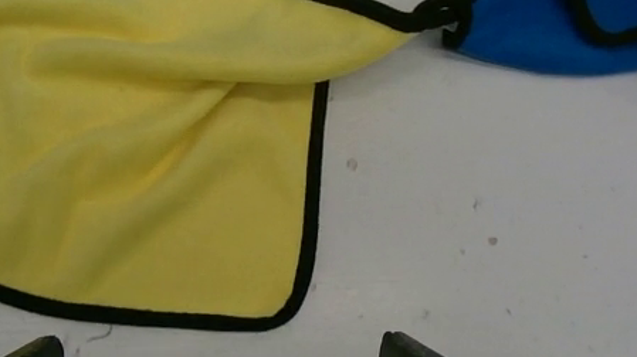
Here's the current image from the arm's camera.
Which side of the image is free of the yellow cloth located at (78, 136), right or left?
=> right
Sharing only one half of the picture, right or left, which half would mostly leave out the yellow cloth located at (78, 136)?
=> right
